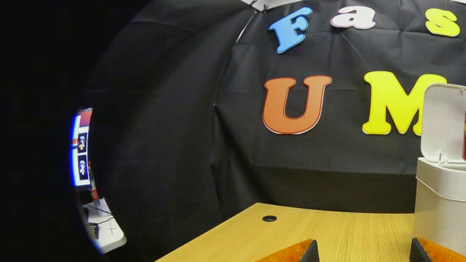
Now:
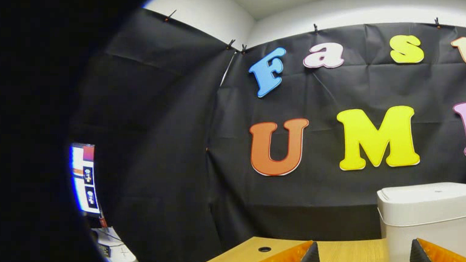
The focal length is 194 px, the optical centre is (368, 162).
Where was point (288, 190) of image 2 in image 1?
[301, 151]
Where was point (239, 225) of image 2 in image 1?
[243, 189]
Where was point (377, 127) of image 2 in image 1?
[407, 92]
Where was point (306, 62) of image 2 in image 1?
[333, 22]
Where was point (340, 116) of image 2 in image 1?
[367, 76]
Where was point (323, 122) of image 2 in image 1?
[348, 81]
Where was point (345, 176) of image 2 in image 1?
[367, 141]
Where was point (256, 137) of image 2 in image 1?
[271, 93]
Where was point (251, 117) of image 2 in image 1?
[267, 73]
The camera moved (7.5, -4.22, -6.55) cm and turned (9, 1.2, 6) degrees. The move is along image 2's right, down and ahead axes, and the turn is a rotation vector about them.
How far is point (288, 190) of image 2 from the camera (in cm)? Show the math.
In image 1: (301, 151)
Lens distortion: too large to triangulate
Estimated depth ≈ 79.8 cm
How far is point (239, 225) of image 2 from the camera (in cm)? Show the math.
In image 1: (243, 189)
Lens distortion: too large to triangulate
Estimated depth ≈ 75.8 cm
